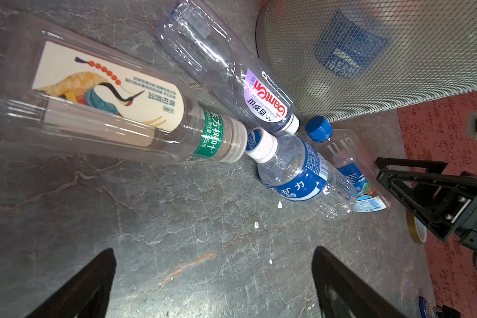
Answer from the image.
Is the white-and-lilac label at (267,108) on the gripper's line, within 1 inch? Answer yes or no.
No
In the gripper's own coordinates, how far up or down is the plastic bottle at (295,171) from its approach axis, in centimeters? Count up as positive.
-2.5
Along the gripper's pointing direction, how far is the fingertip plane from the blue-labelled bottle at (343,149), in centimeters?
19.8
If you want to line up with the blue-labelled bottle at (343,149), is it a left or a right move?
right
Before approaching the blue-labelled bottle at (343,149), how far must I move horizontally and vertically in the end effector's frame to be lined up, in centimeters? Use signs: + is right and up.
[19.5, -5.0]
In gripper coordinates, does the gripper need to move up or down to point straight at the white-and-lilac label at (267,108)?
up
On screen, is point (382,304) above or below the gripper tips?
Below
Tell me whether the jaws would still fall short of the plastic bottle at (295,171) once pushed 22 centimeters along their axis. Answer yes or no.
No
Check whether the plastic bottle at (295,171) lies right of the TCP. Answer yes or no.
Yes
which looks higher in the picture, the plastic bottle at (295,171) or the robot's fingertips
The plastic bottle at (295,171)
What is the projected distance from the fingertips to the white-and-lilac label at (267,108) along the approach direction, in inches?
5.5
